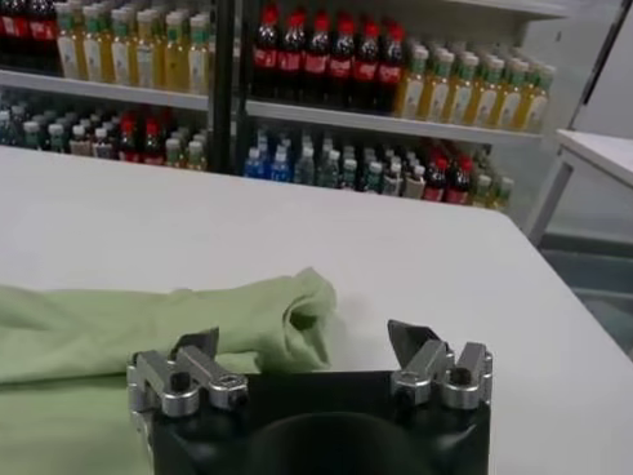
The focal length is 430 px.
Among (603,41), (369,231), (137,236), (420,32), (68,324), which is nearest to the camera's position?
(68,324)

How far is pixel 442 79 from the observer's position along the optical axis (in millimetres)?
1236

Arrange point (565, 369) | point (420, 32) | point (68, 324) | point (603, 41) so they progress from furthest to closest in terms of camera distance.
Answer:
point (420, 32), point (603, 41), point (565, 369), point (68, 324)

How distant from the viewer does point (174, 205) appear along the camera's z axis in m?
0.497

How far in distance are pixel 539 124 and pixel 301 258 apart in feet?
3.804

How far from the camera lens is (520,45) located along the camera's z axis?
1.507 m

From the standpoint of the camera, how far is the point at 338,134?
1.502 m

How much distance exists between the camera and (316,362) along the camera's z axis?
0.301 meters

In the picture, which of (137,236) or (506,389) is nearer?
(506,389)

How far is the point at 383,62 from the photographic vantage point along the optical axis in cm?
122.2

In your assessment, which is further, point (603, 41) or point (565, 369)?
point (603, 41)

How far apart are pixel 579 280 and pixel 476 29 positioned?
1308mm

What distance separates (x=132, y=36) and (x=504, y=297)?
1197 millimetres

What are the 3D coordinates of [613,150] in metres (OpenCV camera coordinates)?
(0.708, -0.208, 1.054)

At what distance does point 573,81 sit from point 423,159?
46.1 centimetres

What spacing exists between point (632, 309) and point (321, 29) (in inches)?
49.51

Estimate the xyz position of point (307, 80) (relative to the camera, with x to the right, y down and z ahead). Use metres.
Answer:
(-0.028, -0.452, 1.239)

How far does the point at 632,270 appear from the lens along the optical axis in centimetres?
222.0

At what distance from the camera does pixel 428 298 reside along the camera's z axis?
41.6 cm

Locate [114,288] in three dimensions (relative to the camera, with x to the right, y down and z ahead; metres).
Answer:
(-0.175, 0.044, 0.359)

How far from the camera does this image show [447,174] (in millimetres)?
1380

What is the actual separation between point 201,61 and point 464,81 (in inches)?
29.51

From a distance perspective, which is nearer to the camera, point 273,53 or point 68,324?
point 68,324
